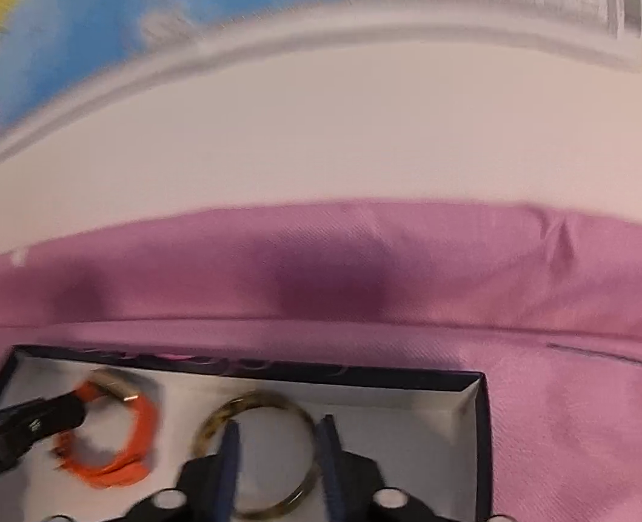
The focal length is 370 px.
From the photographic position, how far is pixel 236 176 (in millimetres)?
218

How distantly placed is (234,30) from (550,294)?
0.223 metres

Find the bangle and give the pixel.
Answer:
(289, 504)

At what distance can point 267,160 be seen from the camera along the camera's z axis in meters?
0.209

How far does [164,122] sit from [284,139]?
73 mm

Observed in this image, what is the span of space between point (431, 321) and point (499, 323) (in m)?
0.044

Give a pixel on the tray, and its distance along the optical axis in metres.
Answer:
(481,405), 0.129 metres

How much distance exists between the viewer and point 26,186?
0.239 metres

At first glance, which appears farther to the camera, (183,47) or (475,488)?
(183,47)

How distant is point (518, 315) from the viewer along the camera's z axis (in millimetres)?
204

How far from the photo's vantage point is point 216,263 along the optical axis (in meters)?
0.233

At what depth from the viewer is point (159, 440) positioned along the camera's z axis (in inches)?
6.10

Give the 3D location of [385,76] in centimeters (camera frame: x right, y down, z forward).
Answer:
(3.4, -9.3, 16.7)

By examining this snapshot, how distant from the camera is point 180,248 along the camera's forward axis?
233 mm

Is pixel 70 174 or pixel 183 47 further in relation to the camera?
pixel 70 174

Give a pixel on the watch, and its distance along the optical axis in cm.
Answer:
(130,453), 13.6 cm

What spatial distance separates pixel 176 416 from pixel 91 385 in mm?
56

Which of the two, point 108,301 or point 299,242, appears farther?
point 108,301

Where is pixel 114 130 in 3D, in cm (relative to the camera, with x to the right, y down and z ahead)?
(-12.7, -9.2, 20.4)

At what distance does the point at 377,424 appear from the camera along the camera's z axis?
0.489 feet
